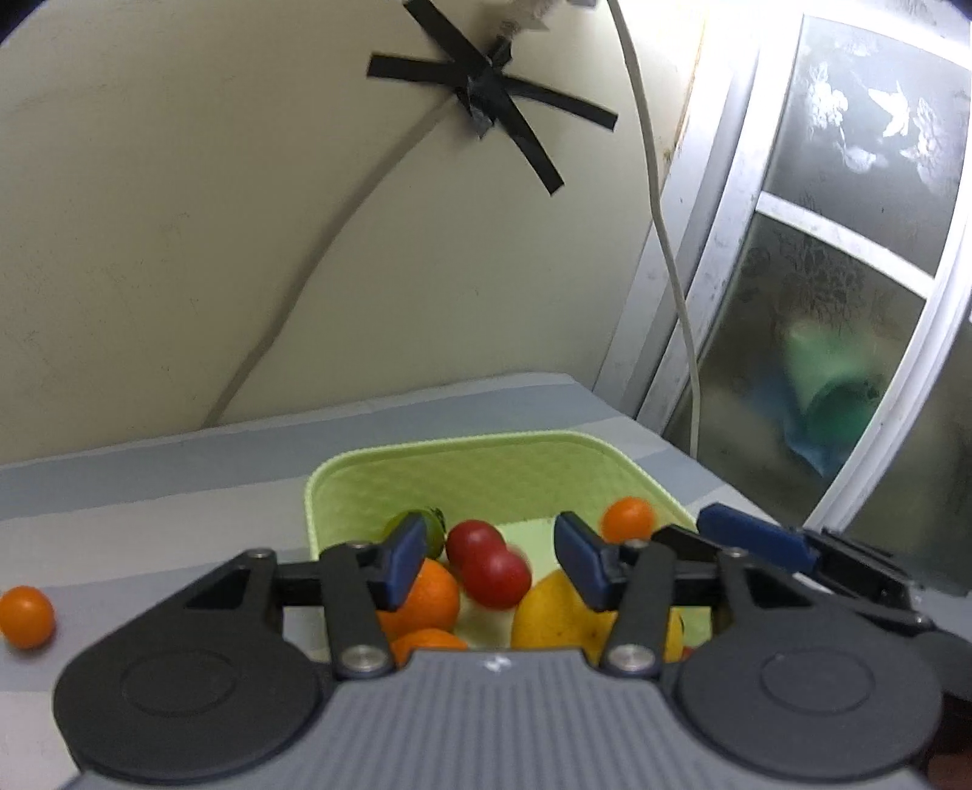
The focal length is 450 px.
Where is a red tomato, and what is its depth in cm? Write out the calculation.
Location: (471, 538)
Edge pixels: (446, 553), (494, 528)
Size in pixels = sqrt((494 - 446)^2 + (553 - 528)^2) = 54 px
Real size: about 2.4 cm
Depth = focal length * real size / size in pixels = 450 * 2.4 / 54 = 20.0 cm
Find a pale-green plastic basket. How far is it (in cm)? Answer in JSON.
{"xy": [514, 481], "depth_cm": 24.5}
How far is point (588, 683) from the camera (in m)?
0.055
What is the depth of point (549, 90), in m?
0.280
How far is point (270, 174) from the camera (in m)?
0.215
